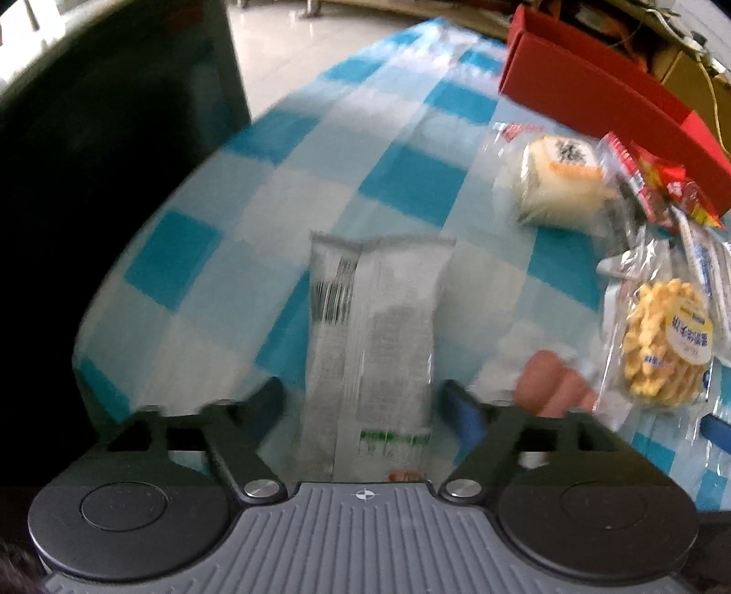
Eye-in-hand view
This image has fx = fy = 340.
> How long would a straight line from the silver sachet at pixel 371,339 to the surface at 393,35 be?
Approx. 35.3 cm.
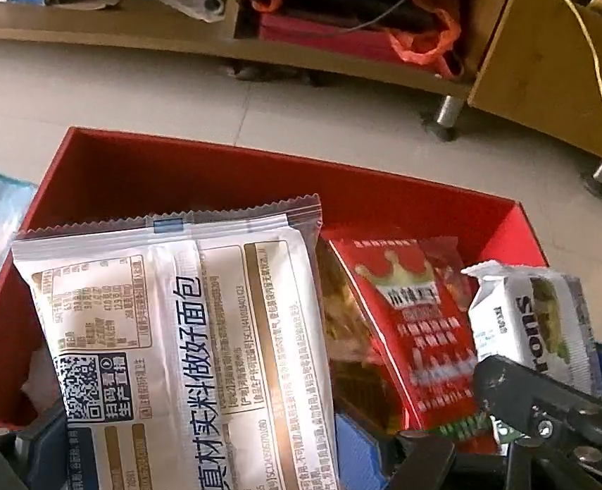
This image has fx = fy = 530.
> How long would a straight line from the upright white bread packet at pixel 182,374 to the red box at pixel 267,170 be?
Approx. 18.3 cm.
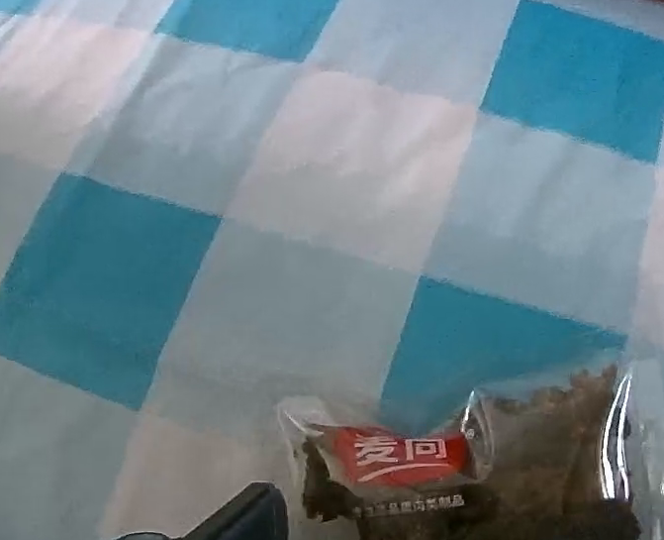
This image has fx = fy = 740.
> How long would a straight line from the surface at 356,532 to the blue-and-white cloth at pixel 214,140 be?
Approx. 12.1 cm.
